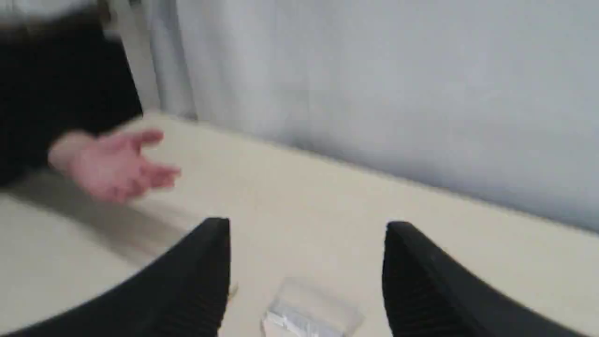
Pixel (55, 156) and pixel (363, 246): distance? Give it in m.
0.420 meters
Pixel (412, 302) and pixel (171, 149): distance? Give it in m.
0.788 meters
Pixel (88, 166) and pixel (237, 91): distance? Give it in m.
0.408 meters
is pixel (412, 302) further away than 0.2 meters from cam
no
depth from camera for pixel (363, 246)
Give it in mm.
589 millimeters
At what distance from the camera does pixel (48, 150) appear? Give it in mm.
537 millimeters
